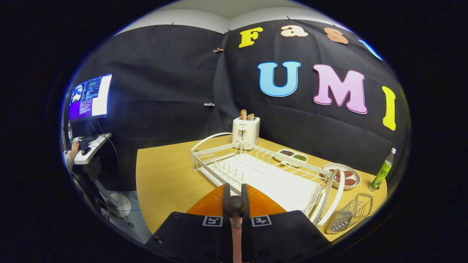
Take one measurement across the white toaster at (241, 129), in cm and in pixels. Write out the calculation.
Physical span ≈ 13.0 cm
Opposite edges: (232, 128), (258, 131)
Apparent span = sqrt((258 - 232)^2 + (131 - 128)^2) = 26 px
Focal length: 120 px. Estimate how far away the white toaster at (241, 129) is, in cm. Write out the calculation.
Depth = focal length * physical span / apparent span = 120 * 13.0 / 26 = 60.0 cm
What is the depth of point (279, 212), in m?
0.071
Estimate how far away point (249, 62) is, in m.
0.805
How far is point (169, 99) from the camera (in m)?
0.769
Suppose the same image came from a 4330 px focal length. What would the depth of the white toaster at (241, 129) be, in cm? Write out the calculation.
Depth = focal length * physical span / apparent span = 4330 * 13.0 / 26 = 2165.0 cm
